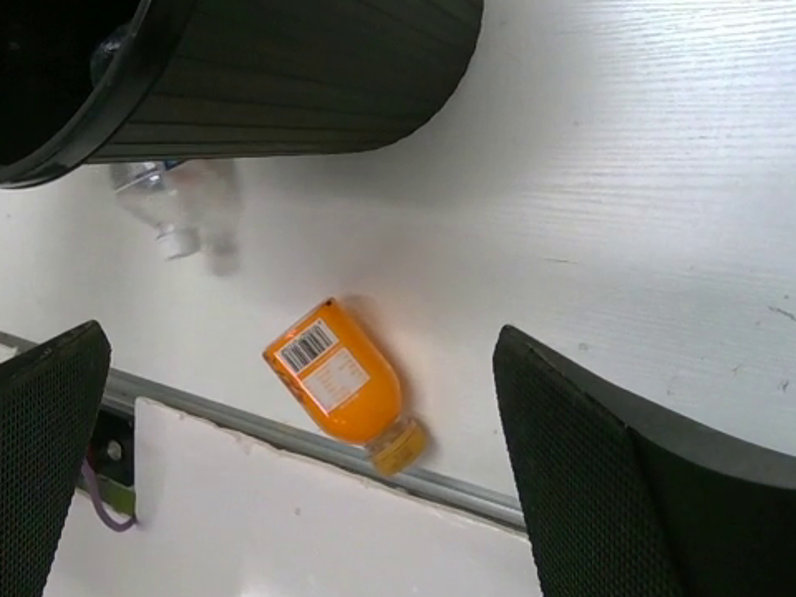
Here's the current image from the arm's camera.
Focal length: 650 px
Input: 18 cm forward along the gripper axis — would that still leave it short of the bin at (302, 10)?
Output: no
Input: I need the distance between the fingertips and the short orange bottle at (324, 359).
Output: about 26.6 cm
